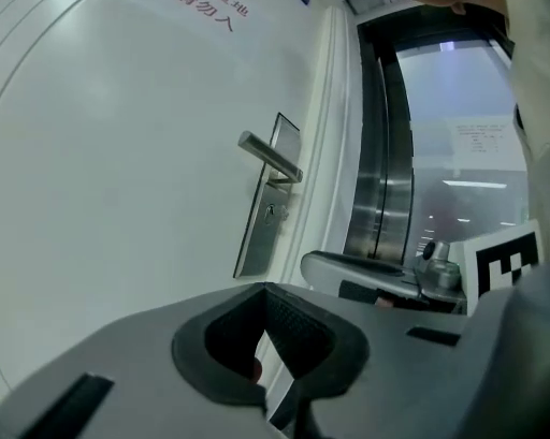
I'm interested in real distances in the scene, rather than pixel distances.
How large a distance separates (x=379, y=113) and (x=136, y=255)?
2.918ft

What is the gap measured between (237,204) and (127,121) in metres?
0.192

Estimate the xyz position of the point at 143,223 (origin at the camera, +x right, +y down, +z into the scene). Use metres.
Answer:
(-0.156, 0.008, 0.158)

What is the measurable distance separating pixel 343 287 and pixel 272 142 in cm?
26.4

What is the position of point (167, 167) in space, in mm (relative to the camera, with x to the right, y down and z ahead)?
(-134, -64, 170)

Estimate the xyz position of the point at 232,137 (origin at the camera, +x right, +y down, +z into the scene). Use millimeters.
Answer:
(-66, -129, 231)

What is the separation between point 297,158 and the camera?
1.116 ft

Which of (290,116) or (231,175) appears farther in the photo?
(290,116)

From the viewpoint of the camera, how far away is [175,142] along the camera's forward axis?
172 millimetres

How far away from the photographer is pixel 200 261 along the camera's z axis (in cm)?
21.6

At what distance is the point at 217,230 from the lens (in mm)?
232

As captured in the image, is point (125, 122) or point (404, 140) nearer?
point (125, 122)

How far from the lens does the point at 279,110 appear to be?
0.966 feet

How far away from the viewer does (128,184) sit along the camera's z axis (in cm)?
14.0

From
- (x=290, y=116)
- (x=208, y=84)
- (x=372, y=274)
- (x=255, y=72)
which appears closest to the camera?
(x=372, y=274)

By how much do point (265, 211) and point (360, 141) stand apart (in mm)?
530

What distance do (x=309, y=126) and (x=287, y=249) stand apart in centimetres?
28.8

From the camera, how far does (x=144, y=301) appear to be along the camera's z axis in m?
0.162

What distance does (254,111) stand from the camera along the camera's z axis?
25.2cm

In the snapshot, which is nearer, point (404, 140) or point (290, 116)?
point (290, 116)

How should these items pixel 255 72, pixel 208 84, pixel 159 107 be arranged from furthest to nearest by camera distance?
pixel 255 72 → pixel 208 84 → pixel 159 107

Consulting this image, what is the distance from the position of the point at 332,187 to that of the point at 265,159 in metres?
0.217

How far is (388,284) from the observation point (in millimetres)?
105
